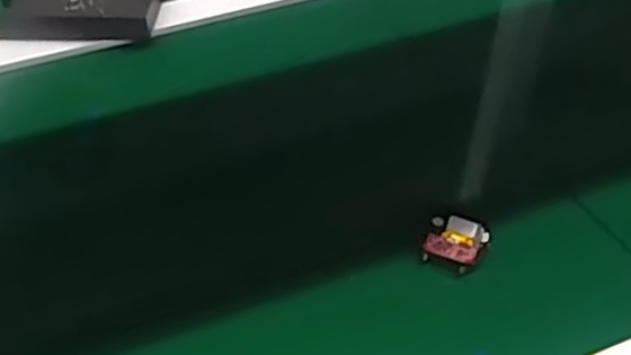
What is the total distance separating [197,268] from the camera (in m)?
0.749

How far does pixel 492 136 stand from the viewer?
3.144 feet

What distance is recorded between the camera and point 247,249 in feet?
2.556

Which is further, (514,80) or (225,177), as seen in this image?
(514,80)

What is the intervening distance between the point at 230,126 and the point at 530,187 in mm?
426

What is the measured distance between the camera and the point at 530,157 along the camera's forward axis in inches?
37.96

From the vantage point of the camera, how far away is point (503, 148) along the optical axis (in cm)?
96.4

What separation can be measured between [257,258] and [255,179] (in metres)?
0.087

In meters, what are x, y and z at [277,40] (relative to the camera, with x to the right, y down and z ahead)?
(-0.043, -0.151, 0.792)

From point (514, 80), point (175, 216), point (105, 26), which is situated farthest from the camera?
point (514, 80)

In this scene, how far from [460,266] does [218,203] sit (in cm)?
39.0

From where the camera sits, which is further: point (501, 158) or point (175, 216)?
point (501, 158)

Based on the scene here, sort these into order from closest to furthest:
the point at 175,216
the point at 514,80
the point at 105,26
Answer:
the point at 105,26
the point at 175,216
the point at 514,80

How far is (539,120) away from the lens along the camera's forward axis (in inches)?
37.55

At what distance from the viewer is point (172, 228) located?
74.5cm

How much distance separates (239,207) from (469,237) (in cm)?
37.7

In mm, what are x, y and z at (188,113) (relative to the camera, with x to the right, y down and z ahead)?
(-135, -68, 754)

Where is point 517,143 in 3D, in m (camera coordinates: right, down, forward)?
(0.256, -0.044, 0.959)

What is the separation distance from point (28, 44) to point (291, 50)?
11.87 inches

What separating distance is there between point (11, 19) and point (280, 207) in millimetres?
351

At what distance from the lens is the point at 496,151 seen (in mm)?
969

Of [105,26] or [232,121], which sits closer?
[105,26]

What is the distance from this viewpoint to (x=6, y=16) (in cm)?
59.9
